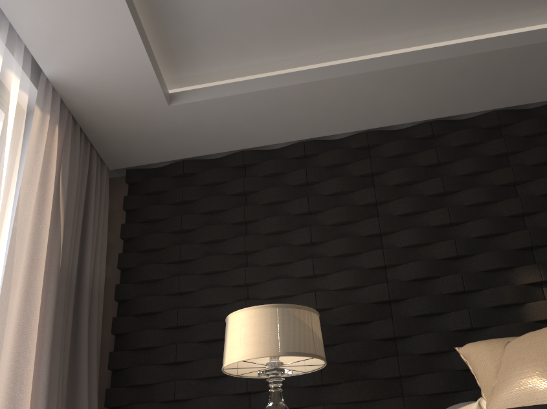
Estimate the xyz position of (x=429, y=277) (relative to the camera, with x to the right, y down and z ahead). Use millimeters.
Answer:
(844, 396, 3032)

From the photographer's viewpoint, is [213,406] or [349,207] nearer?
[213,406]

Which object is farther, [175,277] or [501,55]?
[175,277]

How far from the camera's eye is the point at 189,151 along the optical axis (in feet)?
12.1

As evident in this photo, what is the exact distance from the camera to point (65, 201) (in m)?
3.03

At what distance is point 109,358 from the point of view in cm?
328

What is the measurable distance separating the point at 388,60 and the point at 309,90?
1.50 ft

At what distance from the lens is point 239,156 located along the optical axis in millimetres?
3670

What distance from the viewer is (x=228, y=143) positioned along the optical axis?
3.61 meters

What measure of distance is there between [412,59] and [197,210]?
1577 mm

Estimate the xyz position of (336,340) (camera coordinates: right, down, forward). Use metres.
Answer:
(0.34, 0.72, 3.02)

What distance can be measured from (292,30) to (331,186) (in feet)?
3.09

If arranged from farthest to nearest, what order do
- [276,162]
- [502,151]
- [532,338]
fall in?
[276,162], [502,151], [532,338]

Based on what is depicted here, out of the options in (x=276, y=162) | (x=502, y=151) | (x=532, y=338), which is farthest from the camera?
(x=276, y=162)

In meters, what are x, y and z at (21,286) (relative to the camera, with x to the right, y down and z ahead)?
(-1.12, 0.37, 2.65)

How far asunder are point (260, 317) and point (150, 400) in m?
1.10

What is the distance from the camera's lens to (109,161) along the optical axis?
12.3ft

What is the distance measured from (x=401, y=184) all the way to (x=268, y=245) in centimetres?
86

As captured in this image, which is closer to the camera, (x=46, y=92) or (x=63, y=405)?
(x=63, y=405)

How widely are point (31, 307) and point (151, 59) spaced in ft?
4.33

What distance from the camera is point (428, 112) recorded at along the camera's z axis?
338 cm

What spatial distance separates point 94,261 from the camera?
11.4 ft

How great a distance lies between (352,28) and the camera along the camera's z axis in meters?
2.99
